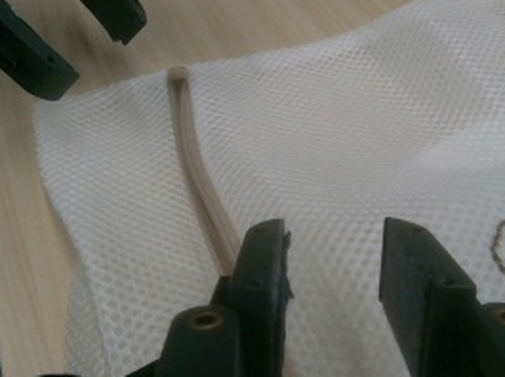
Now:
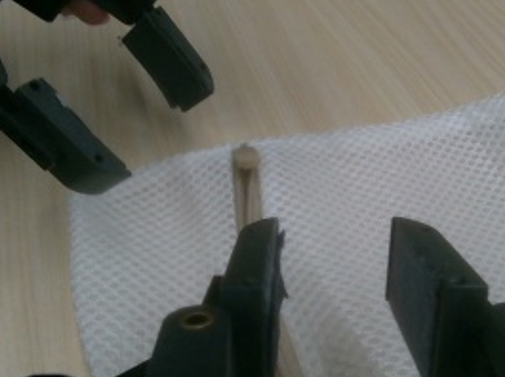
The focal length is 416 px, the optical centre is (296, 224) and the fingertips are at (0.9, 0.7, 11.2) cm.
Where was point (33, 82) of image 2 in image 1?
out of view
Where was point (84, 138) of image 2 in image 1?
[37, 42]
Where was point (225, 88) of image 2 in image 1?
[154, 18]
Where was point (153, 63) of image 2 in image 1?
[92, 0]
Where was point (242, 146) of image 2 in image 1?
[175, 67]
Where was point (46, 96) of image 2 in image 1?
[3, 8]
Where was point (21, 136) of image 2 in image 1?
out of view
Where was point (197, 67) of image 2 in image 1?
[130, 2]
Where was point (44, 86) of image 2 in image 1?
[1, 1]
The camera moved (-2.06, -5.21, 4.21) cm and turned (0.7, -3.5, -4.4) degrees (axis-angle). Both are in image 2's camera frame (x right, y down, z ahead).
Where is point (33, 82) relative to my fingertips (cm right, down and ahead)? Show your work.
Match in image 1: out of view, so can't triangulate
Depth by eye ≈ 12.1 cm
Right of the camera = (x − centre x) × depth / focal length = (33 − 296) × 12.1 / 416 = -7.6 cm
Down from the camera = (y − centre y) × depth / focal length = (82 − 224) × 12.1 / 416 = -4.1 cm
Offset = (right, down, depth) − fingertips = (-7.6, -4.1, 12.1) − (0.9, 0.7, 11.2) = (-8.5, -4.8, 0.9) cm
Between the fingers? no
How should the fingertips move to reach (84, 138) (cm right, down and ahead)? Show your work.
Match in image 1: (37, 42)
Lens distortion: small
With the camera's turn undone = (37, 42) rotated by (-0.7, 3.5, 4.4) degrees = (86, 36)
Parallax in y = 36 − 138 = -102 px
Pixels from centre = 36 − 224 = -188 px
Depth = (focal length × move down − pixels from centre × move ahead) / parallax = (416 × (-5.21) − (-188) × 4.21) / (-102) = (-2167.36 − (-791.48)) / (-102) = -1375.88 / (-102) = 13.5 cm
Right of the camera = (x − centre x) × depth / focal length = (84 − 296) × 13.5 / 416 = -6.9 cm
Down from the camera = (y − centre y) × depth / focal length = (138 − 224) × 13.5 / 416 = -2.8 cm
Offset = (right, down, depth) − fingertips = (-6.9, -2.8, 13.5) − (0.9, 0.7, 11.2) = (-7.8, -3.5, 2.3) cm
Between the fingers? no
